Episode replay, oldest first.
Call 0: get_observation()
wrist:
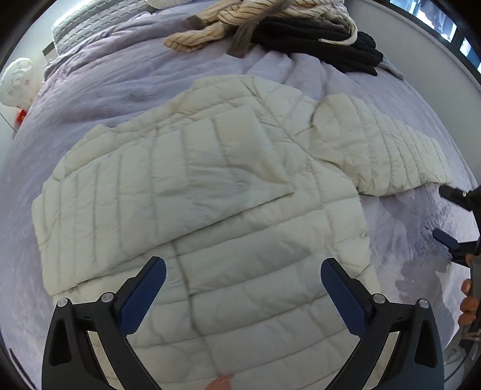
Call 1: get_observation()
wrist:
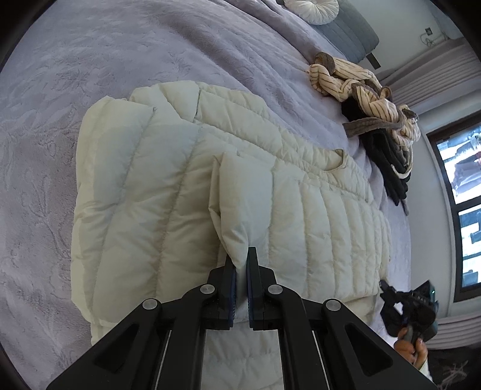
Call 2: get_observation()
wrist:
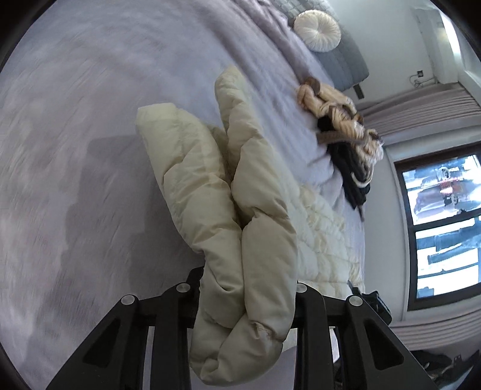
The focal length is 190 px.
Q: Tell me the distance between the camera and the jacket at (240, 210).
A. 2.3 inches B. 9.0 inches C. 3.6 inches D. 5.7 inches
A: C
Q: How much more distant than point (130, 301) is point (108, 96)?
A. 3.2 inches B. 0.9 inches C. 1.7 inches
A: A
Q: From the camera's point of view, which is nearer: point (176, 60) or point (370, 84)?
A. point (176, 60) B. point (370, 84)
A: A
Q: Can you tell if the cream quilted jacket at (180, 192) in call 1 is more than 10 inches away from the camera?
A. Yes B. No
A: B
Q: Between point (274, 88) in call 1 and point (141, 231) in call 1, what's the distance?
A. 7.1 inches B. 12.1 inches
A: B
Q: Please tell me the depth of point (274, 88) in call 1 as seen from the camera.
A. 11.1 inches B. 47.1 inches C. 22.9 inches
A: A
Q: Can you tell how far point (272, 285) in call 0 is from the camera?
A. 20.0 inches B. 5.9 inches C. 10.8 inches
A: B
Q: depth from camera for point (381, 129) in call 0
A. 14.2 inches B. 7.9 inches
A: B
